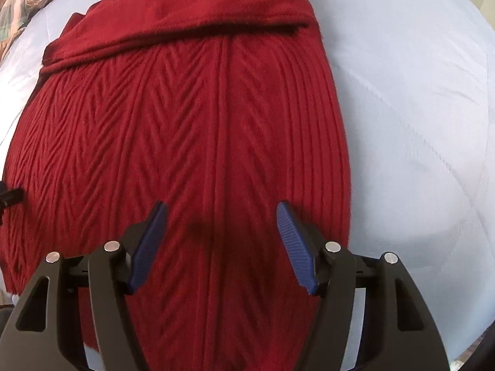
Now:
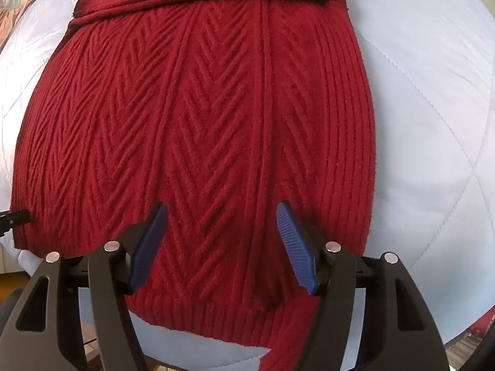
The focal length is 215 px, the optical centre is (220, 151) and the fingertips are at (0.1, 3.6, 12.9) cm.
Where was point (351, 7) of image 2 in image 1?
[325, 33]
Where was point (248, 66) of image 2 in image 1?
[201, 124]
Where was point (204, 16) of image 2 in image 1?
[160, 64]
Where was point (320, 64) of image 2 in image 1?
[285, 108]
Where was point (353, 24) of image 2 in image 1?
[327, 52]
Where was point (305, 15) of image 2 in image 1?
[271, 50]
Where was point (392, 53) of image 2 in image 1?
[372, 80]
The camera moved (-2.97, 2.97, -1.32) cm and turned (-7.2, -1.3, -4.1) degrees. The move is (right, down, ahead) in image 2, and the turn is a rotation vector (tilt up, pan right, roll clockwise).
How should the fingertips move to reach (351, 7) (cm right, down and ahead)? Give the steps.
Same point in image 1: (325, 33)
Lens distortion: too large to triangulate
Depth by eye ~ 17.2 cm
Right of the camera ~ 15.2 cm
Down from the camera ~ -16.7 cm
Offset = (right, down, depth) - fingertips = (15.2, -16.7, 17.2) - (0.1, 3.6, 12.9) = (15.1, -20.3, 4.3) cm
Between the fingers? no
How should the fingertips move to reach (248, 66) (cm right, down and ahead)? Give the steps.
Same point in image 1: (201, 124)
Lens distortion: small
Without the rotation = (201, 124) rotated by (7.2, 1.3, 4.1) degrees = (209, 95)
Disparity in x = 209 - 248 = -39 px
Pixels from centre = 209 - 220 = -11 px
Depth = (focal length * move right - pixels from centre * move ahead) / disparity = (215 * (-2.97) - (-11) * (-1.32)) / (-39) = (-638.55 - 14.52) / (-39) = -653.07 / (-39) = 16.7 cm
Right of the camera ~ 2.3 cm
Down from the camera ~ -7.0 cm
Offset = (right, down, depth) - fingertips = (2.3, -7.0, 16.7) - (0.1, 3.6, 12.9) = (2.2, -10.6, 3.8) cm
Between the fingers? no
